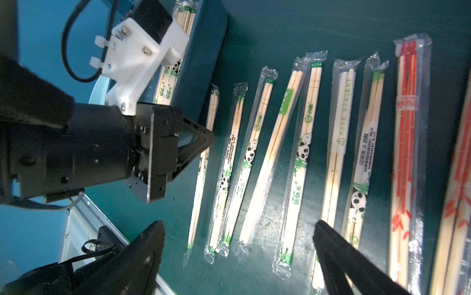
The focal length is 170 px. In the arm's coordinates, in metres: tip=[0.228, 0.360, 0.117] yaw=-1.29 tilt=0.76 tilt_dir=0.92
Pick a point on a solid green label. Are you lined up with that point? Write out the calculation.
Solid green label: pixel (288, 94)
Where the gripper would land if lowered straight down: (282, 201)
Error right in the picture ≈ 0.013 m
Error up in the picture ≈ 0.111 m
Picture right, in the arm's axes = (cos(yaw), sin(yaw)) = (cos(-1.29), sin(-1.29)) = (0.277, -0.961)
Picture up, in the arm's axes = (-sin(yaw), cos(yaw)) = (0.961, 0.277)
Move = error right × picture right + error up × picture up = 0.013 × (0.277, -0.961) + 0.111 × (0.961, 0.277) = (0.110, 0.018) m
New position = tip + move = (0.228, 0.360) + (0.110, 0.018) = (0.338, 0.378) m
Length of the move = √(0.110² + 0.018²) = 0.111 m
Lined up (within 0.02 m)? 0.111 ≥ 0.02, so no
